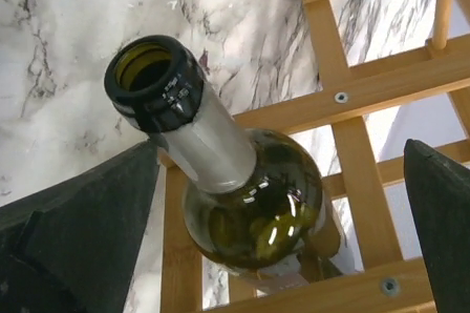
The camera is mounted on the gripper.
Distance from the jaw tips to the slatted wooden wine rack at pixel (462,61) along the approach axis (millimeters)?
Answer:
About 85 mm, forward only.
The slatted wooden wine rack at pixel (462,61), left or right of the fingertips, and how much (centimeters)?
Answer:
10 cm to the right.
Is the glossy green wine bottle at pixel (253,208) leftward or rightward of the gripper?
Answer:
The glossy green wine bottle at pixel (253,208)? left.
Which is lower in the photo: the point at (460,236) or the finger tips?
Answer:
In the photo, the point at (460,236) appears lower than the finger tips.
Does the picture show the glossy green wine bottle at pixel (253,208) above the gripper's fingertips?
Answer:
No.
